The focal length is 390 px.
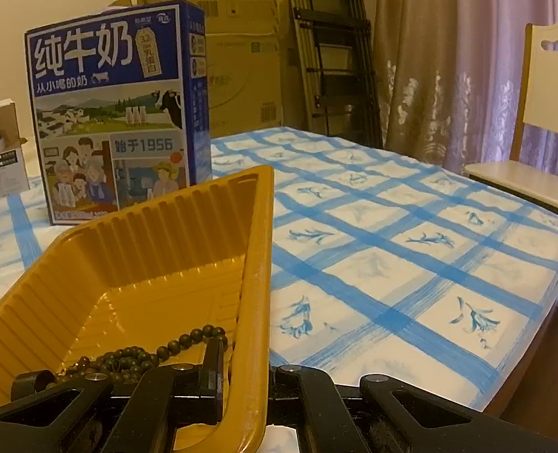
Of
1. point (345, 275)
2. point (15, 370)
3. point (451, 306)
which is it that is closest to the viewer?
point (15, 370)

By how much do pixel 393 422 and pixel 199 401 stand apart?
0.045 metres

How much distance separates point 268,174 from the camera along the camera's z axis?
283 millimetres

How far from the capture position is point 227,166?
2.411ft

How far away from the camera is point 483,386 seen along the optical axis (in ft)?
0.798

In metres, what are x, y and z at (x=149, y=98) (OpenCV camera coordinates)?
(-0.146, -0.150, 0.425)

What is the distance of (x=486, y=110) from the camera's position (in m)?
1.367

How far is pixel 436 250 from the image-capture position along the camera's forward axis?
17.10 inches

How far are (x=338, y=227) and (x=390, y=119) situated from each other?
144.4 centimetres

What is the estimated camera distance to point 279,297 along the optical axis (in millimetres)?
349

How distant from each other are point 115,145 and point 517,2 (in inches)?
58.48

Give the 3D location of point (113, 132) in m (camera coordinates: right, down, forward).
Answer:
(-0.198, -0.118, 0.443)

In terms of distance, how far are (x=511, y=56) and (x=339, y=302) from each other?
1.401 m

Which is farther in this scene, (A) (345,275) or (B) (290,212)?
(B) (290,212)

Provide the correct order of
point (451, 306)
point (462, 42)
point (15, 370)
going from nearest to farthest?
1. point (15, 370)
2. point (451, 306)
3. point (462, 42)

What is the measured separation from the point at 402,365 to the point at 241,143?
0.732 meters

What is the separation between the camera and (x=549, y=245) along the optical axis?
0.445m

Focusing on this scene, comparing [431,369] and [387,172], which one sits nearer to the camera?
[431,369]

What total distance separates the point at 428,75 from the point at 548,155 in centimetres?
62.4

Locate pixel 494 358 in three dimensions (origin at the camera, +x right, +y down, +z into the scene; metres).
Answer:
(0.173, 0.099, 0.267)

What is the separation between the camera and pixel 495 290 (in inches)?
13.95

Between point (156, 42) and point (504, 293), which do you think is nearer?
point (504, 293)

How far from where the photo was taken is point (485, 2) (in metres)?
1.220
